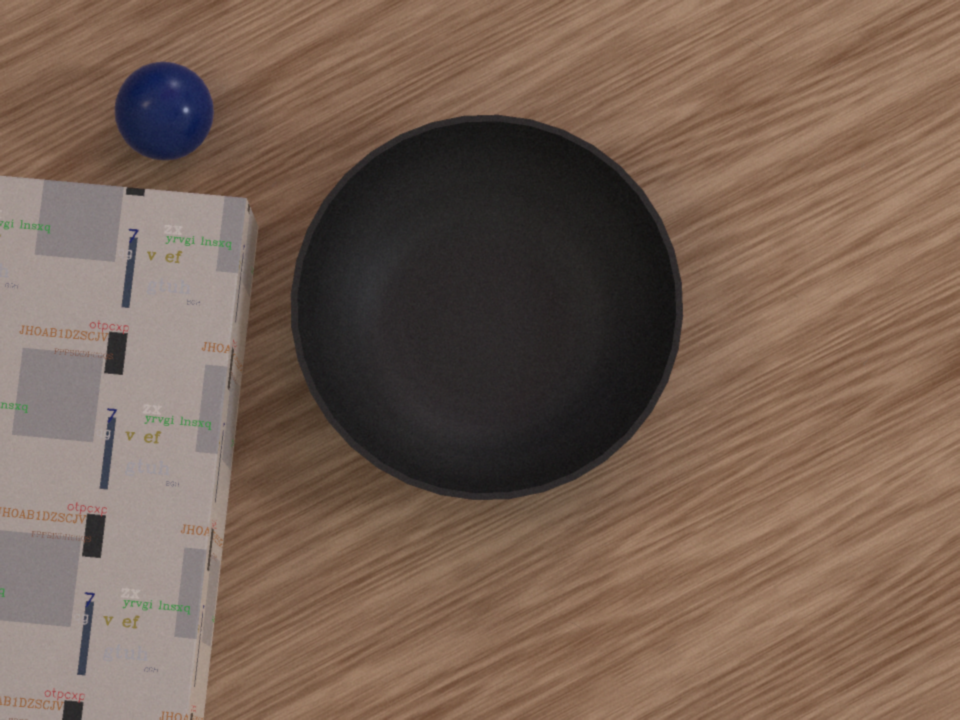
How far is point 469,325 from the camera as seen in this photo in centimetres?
115.8

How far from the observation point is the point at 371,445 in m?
1.117

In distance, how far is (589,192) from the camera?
114.6cm

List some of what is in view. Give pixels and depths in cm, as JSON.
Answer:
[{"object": "ball", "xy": [164, 111], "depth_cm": 113.5}]

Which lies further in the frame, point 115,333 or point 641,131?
point 641,131

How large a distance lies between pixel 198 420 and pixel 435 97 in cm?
19.4

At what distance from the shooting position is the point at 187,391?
3.605ft

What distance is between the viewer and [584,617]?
3.737 feet

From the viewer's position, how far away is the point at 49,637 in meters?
1.082

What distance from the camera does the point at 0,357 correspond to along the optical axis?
110.2 cm

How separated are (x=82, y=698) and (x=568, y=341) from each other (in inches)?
10.44

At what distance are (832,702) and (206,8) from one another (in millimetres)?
422

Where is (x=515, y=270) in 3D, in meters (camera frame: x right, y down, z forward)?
(0.016, -0.040, 1.162)

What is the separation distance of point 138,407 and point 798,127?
325 mm

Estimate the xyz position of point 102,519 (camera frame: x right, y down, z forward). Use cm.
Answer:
(-15.9, 6.7, 109.0)

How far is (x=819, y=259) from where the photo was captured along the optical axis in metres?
1.165
